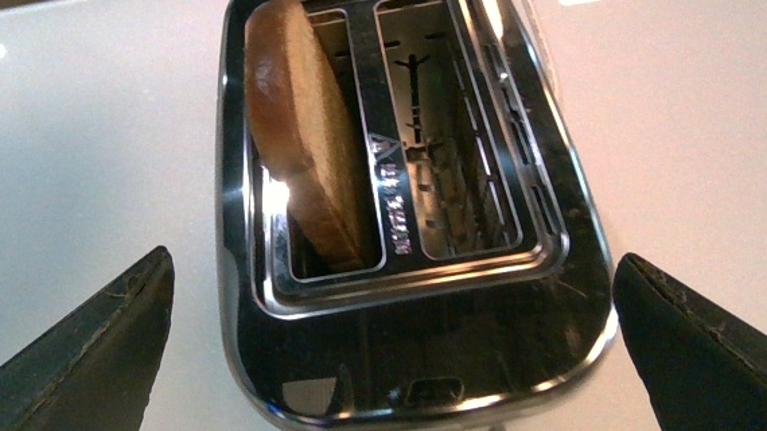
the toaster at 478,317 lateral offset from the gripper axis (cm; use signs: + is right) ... 3.8
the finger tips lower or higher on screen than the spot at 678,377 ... higher
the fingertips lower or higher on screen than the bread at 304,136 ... lower
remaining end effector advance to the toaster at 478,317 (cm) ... 5.8
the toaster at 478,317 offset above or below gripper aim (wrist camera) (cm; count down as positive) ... 7.6
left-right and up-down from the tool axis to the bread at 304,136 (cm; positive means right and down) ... (-2.5, 2.9)
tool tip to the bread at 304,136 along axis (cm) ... 10.4
